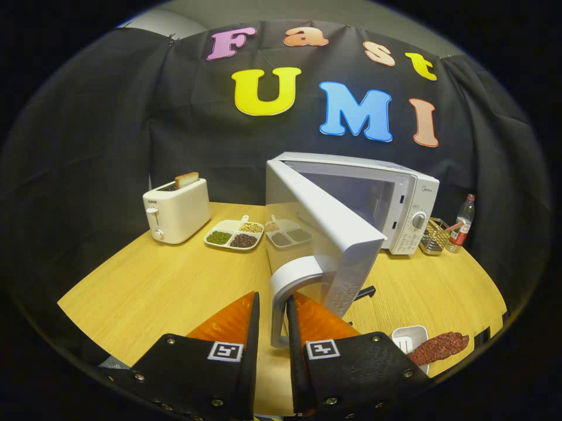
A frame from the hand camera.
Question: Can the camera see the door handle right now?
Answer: yes

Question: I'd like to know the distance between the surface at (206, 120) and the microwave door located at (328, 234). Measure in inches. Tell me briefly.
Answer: approx 34.4 in

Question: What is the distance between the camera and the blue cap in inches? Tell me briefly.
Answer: I'd need a view that shows the blue cap, and this one doesn't.

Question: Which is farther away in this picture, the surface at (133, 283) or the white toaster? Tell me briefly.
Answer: The white toaster, I'd say.

